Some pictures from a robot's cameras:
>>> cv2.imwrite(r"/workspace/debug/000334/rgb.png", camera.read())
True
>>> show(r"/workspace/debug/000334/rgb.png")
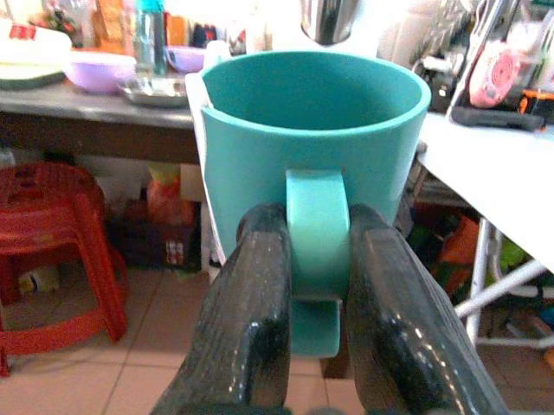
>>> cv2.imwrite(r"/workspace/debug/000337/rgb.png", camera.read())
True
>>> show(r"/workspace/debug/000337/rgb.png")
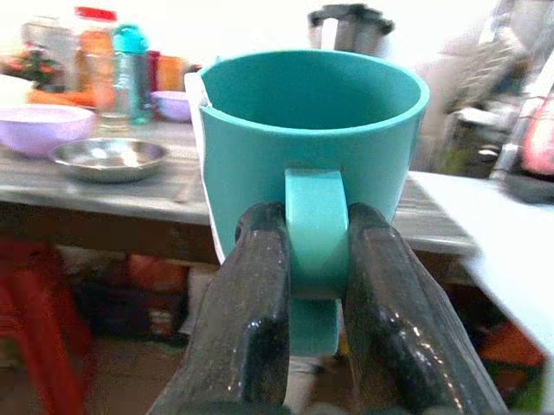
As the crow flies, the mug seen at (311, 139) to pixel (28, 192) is 19.0 inches.
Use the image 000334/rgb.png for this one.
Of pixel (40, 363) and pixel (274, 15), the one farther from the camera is pixel (274, 15).
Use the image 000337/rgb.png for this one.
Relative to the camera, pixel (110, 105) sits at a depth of 28.7 inches.
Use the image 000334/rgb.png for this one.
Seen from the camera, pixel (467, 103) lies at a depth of 36.5 inches.
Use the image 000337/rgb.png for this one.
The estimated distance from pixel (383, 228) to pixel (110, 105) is 30.7 inches.
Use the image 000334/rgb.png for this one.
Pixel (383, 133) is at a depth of 3.4 inches.
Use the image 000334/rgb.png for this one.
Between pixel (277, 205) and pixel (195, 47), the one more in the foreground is pixel (277, 205).
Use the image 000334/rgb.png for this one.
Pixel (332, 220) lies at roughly 3.1 inches from the camera.
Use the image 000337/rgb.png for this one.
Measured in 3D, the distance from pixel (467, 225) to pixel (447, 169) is 18.8 inches.
